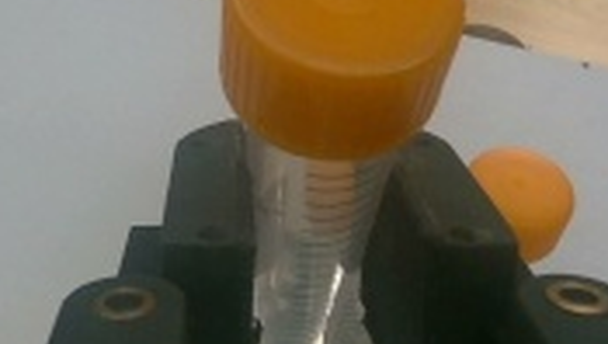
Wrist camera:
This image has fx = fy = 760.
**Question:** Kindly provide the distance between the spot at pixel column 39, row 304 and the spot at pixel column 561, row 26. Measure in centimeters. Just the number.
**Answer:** 31.7

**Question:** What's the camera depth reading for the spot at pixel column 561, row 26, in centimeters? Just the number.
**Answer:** 43.2

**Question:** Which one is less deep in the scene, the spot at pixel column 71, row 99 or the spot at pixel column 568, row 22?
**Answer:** spot at pixel column 71, row 99

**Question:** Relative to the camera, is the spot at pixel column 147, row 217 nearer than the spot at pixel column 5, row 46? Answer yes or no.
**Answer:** Yes.

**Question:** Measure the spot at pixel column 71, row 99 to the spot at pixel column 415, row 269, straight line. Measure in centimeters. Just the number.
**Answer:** 29.0

